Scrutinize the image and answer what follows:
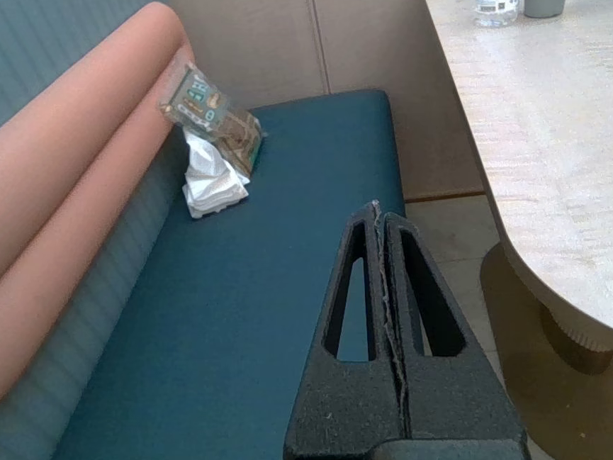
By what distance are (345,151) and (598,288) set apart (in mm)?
928

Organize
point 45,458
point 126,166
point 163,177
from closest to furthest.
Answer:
point 45,458 < point 126,166 < point 163,177

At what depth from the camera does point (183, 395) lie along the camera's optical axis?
0.711 metres

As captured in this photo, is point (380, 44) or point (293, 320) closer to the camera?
point (293, 320)

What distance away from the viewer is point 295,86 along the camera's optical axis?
158.6 centimetres

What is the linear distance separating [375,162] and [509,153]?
66.8 centimetres

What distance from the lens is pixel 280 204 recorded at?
107.5cm

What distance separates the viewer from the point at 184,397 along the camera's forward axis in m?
0.708

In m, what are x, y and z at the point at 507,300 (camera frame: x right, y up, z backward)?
(0.563, -0.194, -1.239)

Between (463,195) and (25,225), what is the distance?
1485 mm

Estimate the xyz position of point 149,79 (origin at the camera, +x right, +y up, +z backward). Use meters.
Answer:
(-0.350, 0.338, -1.059)

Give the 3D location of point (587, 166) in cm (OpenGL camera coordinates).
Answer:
(27.2, 6.2, -42.6)

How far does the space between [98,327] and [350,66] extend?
111.5cm

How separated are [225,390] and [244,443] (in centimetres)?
9.5

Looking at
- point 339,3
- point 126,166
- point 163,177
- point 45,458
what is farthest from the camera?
point 339,3

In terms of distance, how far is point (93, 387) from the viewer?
0.764 metres

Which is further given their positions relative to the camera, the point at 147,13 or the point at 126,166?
the point at 147,13

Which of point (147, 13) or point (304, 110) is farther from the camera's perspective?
point (304, 110)

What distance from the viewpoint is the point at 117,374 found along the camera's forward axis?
0.775 m

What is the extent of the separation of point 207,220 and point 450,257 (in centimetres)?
83.1

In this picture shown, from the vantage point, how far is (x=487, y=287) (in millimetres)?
1289

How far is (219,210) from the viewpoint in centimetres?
111.1

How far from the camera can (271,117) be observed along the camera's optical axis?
146.4 centimetres
